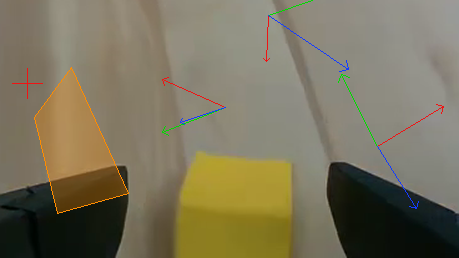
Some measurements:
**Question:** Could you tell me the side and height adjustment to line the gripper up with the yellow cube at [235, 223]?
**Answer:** right: 2 millimetres, down: 8 millimetres

